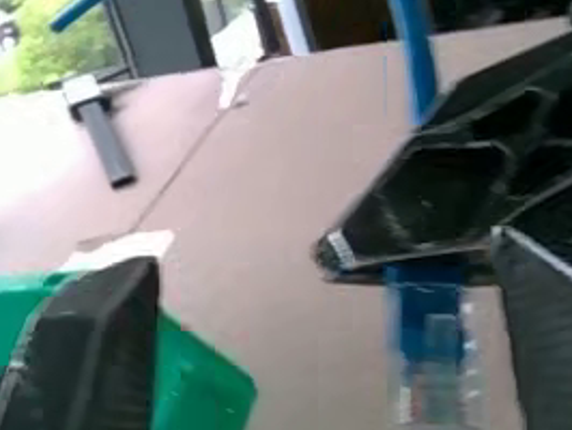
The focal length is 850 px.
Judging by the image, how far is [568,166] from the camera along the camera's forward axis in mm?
113

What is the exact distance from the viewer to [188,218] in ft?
1.562

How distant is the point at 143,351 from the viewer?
0.086 metres

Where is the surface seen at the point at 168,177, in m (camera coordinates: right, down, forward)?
(-0.074, -0.023, 0.530)

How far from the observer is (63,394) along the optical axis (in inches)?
2.68

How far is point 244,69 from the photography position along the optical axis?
68.0 cm

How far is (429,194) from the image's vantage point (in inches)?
4.35

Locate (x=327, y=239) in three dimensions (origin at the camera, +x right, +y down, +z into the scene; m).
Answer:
(0.005, 0.003, 0.113)

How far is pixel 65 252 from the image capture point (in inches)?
18.51

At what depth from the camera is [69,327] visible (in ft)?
0.249

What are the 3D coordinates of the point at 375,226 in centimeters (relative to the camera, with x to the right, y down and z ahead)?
(1.1, 0.2, 10.9)

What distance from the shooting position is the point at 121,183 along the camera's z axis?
53.6cm
